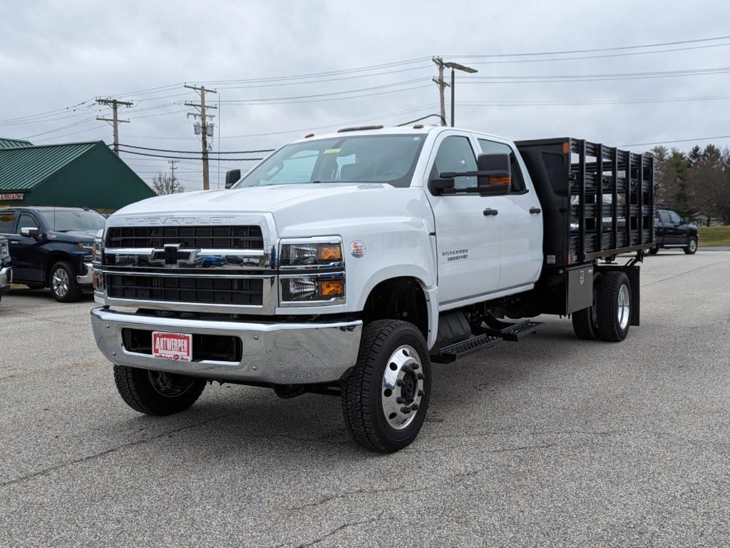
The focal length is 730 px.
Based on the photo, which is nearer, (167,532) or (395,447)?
(167,532)

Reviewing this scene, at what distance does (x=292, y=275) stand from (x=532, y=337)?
5400 millimetres

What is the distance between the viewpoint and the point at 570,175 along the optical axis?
705 cm

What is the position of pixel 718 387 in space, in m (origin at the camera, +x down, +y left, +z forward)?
(0.95, -2.97, 6.10)

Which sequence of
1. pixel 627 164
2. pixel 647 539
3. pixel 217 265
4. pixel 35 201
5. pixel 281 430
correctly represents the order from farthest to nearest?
pixel 35 201 → pixel 627 164 → pixel 281 430 → pixel 217 265 → pixel 647 539

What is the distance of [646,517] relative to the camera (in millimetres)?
3488

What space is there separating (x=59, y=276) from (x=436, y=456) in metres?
11.1

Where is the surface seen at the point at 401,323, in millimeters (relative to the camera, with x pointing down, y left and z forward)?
(308, -228, 4523)

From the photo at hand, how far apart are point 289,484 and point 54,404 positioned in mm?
2719

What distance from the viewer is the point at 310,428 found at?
505 centimetres

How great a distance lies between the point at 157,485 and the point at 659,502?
2.64 m

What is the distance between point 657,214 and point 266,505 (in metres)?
28.8

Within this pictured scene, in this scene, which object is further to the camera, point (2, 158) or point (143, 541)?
point (2, 158)

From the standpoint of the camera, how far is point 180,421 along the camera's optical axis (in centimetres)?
529

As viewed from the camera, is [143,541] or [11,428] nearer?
[143,541]

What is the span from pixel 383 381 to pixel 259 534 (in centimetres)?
126

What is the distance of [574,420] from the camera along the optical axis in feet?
16.9

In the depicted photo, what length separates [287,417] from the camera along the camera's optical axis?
535cm

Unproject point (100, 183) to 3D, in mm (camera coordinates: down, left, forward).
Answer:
(-4103, 11924, 32844)

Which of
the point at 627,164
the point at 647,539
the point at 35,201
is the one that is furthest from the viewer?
the point at 35,201

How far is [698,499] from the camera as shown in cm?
368

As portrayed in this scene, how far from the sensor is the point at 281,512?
3615 millimetres

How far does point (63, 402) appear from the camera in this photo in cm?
586
